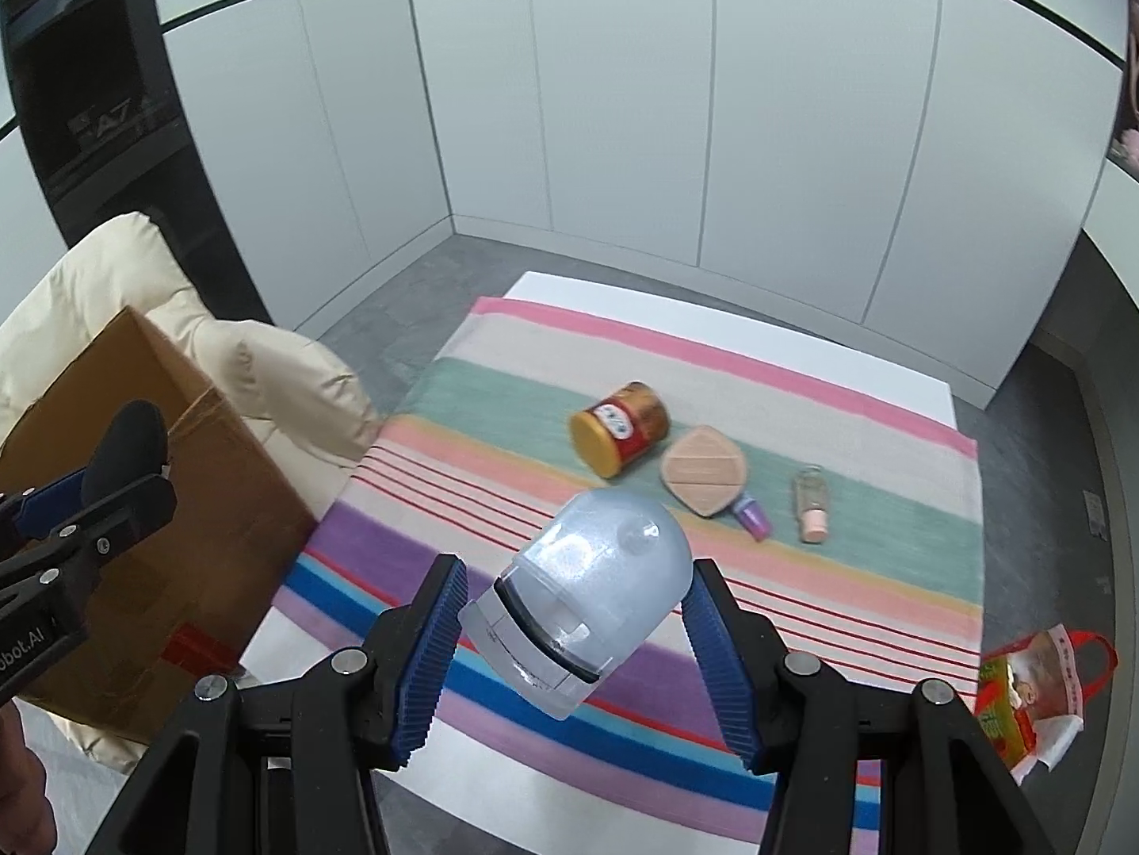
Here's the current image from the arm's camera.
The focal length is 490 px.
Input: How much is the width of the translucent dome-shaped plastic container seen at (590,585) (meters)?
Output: About 0.035 meters, judging by the image.
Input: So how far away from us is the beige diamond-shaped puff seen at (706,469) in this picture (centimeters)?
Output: Approximately 35.6 centimeters.
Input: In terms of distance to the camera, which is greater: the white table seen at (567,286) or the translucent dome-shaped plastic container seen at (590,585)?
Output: The white table is more distant.
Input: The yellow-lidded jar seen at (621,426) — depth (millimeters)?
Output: Its depth is about 366 millimeters.
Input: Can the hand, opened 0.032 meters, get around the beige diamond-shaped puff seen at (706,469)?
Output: nope
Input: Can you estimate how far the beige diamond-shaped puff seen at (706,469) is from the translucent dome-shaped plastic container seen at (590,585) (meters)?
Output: My estimate is 0.268 meters.
